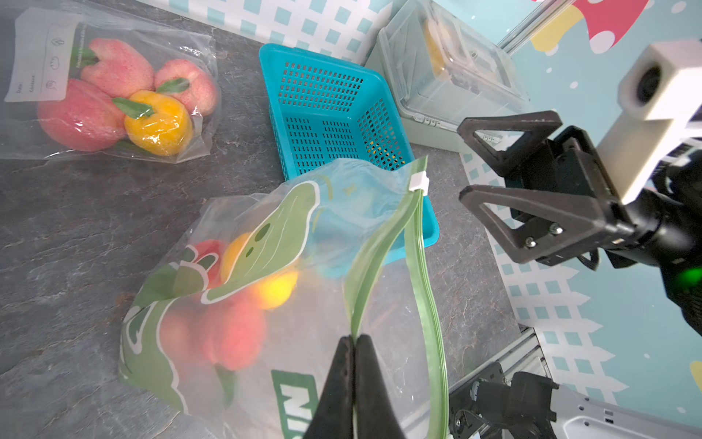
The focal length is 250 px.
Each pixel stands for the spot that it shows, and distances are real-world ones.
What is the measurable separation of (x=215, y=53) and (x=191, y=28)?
0.184 feet

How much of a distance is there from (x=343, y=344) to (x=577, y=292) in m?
0.784

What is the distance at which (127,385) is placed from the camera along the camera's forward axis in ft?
0.855

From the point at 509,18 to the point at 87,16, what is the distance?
87.8 centimetres

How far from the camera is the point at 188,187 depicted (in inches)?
13.95

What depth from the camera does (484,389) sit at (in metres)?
0.473

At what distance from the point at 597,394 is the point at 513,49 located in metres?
0.868

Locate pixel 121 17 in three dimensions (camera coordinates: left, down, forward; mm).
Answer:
(340, -266, 358)

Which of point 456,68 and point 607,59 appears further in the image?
point 607,59

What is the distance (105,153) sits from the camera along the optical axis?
0.937 feet

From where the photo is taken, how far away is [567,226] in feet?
0.505

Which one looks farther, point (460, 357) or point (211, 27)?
point (460, 357)

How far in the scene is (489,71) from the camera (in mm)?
559

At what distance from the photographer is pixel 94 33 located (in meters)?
0.294

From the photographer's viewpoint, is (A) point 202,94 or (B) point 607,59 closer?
(A) point 202,94

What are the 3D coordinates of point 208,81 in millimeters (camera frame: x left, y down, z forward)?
(211, -179, 356)

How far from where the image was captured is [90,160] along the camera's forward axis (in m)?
0.306

